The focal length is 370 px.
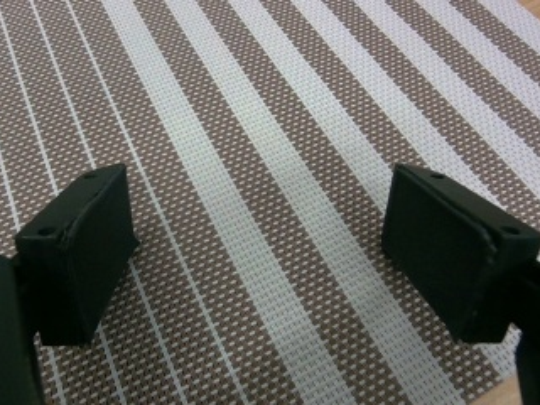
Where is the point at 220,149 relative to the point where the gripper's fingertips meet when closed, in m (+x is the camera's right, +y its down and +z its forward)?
(-0.011, -0.012, 0.007)

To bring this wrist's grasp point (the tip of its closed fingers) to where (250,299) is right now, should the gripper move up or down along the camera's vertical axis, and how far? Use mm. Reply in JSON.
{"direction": "down", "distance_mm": 30}

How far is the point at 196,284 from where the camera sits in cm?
9.6

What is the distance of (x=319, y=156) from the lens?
0.12 metres

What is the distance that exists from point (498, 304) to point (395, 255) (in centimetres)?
2.9

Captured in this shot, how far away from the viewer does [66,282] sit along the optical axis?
62 mm

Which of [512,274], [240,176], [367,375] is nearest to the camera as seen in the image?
[512,274]

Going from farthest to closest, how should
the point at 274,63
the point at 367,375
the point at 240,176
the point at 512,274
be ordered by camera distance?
the point at 274,63, the point at 240,176, the point at 367,375, the point at 512,274

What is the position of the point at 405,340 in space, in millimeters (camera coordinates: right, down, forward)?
(34, 35, 96)

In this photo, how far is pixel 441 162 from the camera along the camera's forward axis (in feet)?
0.39

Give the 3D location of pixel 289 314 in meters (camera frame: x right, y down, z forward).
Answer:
(0.005, 0.029, 0.095)

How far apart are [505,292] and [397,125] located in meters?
0.07

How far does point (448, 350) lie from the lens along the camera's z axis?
96mm

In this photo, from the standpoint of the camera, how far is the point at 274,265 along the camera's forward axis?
10.1 cm

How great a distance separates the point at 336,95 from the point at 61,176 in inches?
3.67

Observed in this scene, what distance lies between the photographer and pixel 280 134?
119mm

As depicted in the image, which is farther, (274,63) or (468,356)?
(274,63)

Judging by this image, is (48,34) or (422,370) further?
(48,34)

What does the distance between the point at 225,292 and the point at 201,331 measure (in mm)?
11

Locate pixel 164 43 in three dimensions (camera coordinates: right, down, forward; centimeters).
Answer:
(-3.9, -5.9, 13.2)

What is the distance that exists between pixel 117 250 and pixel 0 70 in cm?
9.3

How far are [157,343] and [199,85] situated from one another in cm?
8.4

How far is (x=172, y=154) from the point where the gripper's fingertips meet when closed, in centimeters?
2.8

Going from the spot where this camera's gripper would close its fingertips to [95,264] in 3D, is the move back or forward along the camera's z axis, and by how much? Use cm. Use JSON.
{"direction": "back", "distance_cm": 3.8}

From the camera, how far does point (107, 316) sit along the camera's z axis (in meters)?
0.09

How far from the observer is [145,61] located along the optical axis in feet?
0.42

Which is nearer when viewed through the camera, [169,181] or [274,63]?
[169,181]
